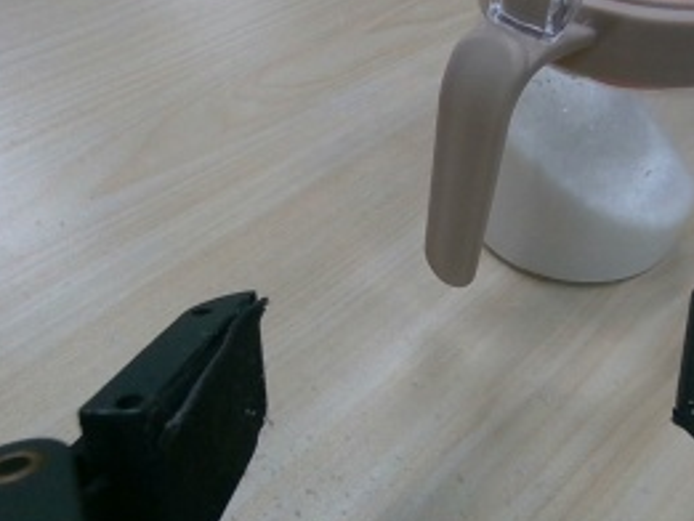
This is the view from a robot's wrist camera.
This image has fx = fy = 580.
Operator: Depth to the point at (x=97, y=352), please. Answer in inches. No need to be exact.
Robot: 7 inches
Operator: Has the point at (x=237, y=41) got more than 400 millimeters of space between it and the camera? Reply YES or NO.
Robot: NO
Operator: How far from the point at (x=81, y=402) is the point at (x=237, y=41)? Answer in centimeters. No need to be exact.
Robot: 20 centimeters
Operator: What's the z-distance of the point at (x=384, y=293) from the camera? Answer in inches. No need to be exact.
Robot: 7 inches
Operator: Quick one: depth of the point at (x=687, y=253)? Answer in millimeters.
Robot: 194 millimeters
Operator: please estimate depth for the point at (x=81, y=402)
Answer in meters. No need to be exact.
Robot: 0.17 meters
